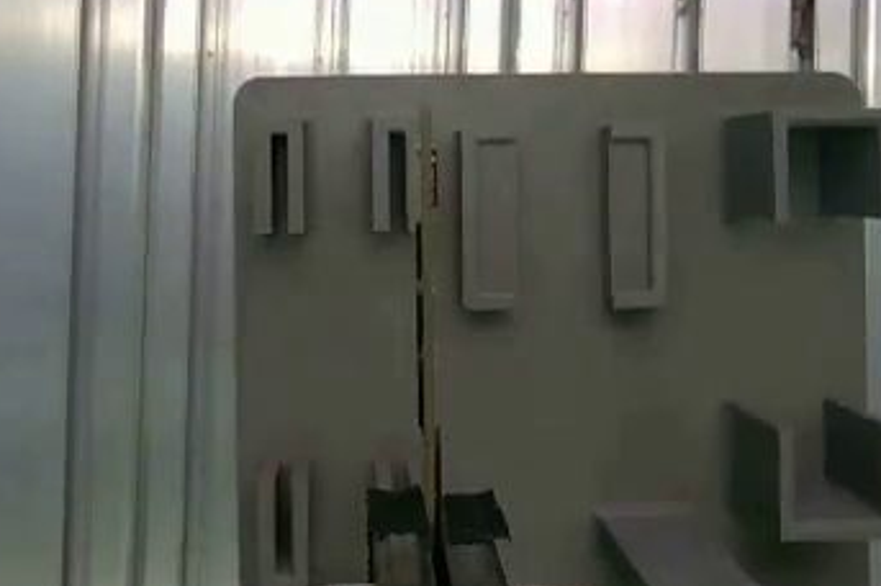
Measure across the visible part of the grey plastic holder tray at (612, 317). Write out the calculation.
True size ≈ 20.7 cm
Edges: (241, 367), (865, 362)
Apparent size = √((865 − 241)² + (367 − 362)²) = 624 px
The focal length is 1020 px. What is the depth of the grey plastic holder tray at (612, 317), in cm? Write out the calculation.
Depth = focal length × true size ÷ apparent size = 1020 × 20.7 ÷ 624 = 33.8 cm
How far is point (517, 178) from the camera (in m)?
0.326
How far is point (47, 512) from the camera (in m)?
0.338
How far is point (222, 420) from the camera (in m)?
0.339
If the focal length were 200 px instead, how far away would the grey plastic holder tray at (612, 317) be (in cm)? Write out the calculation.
Depth = focal length × true size ÷ apparent size = 200 × 20.7 ÷ 624 = 6.6 cm
